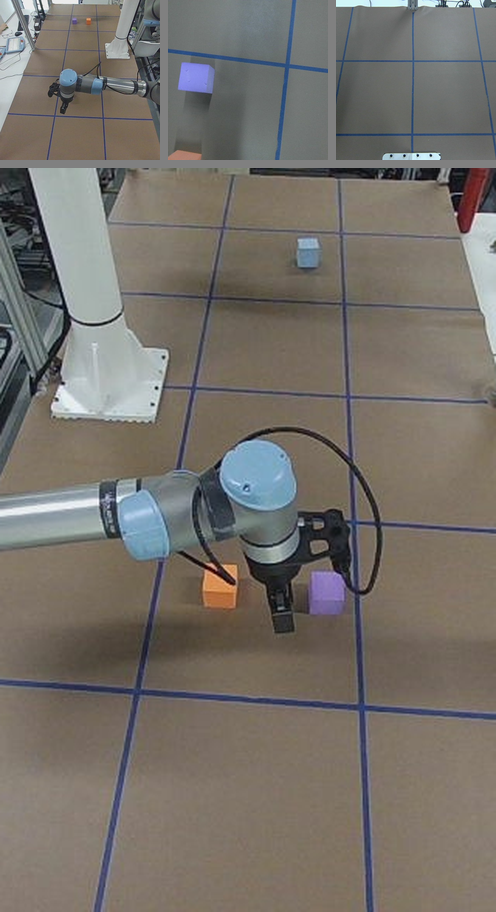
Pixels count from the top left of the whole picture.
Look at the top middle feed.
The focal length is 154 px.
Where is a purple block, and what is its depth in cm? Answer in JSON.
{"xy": [196, 78], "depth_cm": 32.9}
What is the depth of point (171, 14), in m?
0.414
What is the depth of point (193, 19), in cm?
41.1
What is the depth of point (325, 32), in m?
0.396
